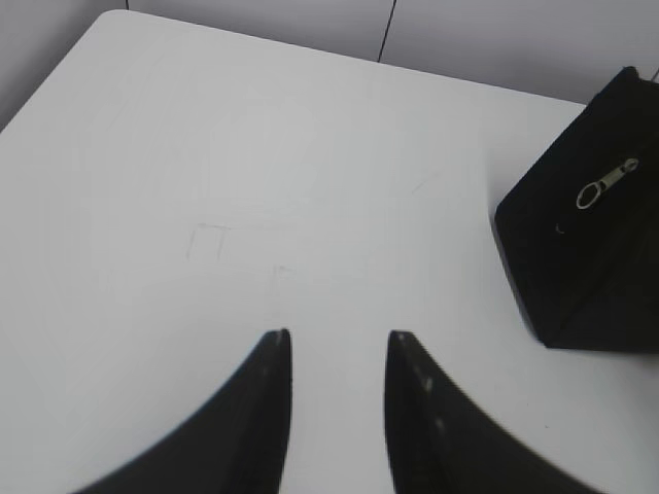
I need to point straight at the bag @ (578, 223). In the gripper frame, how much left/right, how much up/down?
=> Right: 7.1 inches; down: 2.2 inches.
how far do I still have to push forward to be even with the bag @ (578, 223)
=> 10.3 inches.
